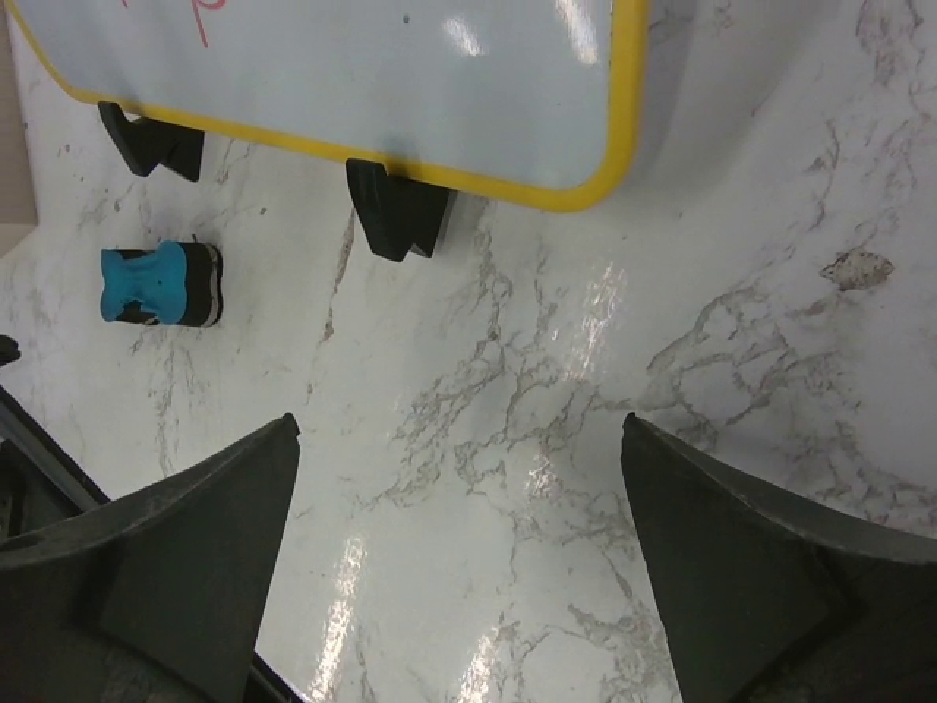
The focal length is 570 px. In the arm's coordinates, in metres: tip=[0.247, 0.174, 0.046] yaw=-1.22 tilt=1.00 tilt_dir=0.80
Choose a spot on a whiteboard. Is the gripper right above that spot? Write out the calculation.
Whiteboard: pixel (502, 98)
Going straight down, the gripper lands at: (523, 419)
Gap right in the image ≈ 0.018 m (as if seen from straight overhead; perspective puts the point's pixel left of the landing spot)
Gap up in the image ≈ 0.080 m
Image right, in the arm's axes = (cos(yaw), sin(yaw)) = (cos(-1.22), sin(-1.22)) = (0.344, -0.939)
Image up, in the arm's axes = (-sin(yaw), cos(yaw)) = (0.939, 0.344)
Move = gap right × image right + gap up × image up = 0.018 × (0.344, -0.939) + 0.080 × (0.939, 0.344) = (0.081, 0.011) m
Target = tip + move = (0.247, 0.174) + (0.081, 0.011) = (0.328, 0.185) m
Distance to move = √(0.081² + 0.011²) = 0.082 m
Lined up (within 0.02 m)? 0.082 ≥ 0.02, so no
